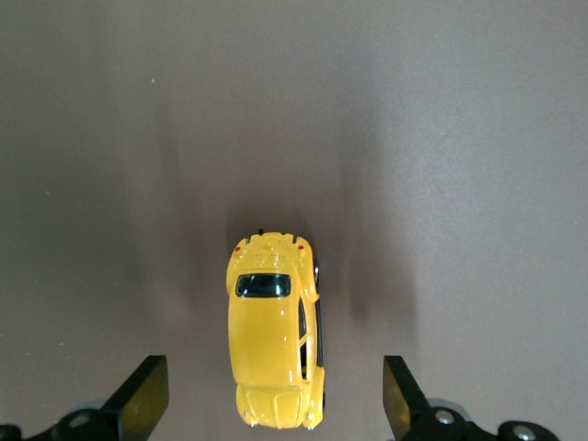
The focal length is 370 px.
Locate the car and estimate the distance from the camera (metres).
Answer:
[275,328], 0.165 metres

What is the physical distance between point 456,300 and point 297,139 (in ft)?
0.381

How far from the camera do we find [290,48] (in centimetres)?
18.1

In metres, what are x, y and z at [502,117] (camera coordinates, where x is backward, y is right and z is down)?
(-0.170, 0.098, -0.048)

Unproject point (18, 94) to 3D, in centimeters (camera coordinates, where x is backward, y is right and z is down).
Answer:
(-20.9, -15.7, -7.1)

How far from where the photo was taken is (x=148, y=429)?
0.432 feet

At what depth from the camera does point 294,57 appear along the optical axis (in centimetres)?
18.1

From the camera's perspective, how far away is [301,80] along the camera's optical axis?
182mm

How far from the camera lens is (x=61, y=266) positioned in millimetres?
221

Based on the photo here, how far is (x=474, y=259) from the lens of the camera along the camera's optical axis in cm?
18.1

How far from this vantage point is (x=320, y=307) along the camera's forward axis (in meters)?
0.198

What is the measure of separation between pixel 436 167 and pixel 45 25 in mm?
221

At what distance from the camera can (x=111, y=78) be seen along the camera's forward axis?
0.652ft

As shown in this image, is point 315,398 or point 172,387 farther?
point 172,387

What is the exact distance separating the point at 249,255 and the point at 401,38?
12.6cm

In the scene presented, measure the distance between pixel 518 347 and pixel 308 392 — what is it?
0.362 feet

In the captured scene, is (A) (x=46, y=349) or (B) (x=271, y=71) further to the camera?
(A) (x=46, y=349)
